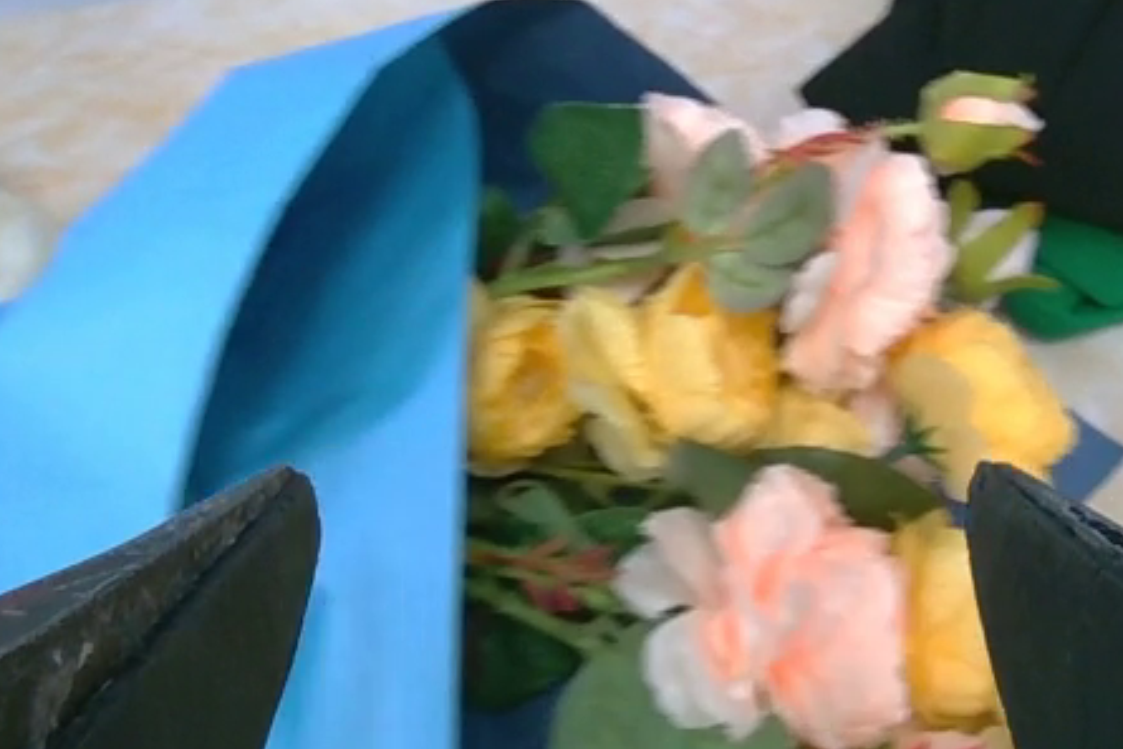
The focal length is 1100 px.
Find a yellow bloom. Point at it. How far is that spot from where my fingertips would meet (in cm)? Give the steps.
Where the fingertips would meet: pixel (640, 486), depth ≈ 14.9 cm
Yellow bloom: pixel (970, 384), depth ≈ 27.3 cm
Forward = object depth - fingertip depth = 27.3 - 14.9 = 12.4 cm
Right of the fingertips ≈ 7.9 cm
Down from the fingertips ≈ -0.8 cm
Distance = √(forward² + right² + down²) = √(12.4² + 7.9² + (-0.8)²) = 14.7 cm
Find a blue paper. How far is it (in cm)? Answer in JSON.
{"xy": [34, 460], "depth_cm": 25.2}
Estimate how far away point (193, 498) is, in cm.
27.3
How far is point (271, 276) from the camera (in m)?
0.330
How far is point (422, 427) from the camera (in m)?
0.276
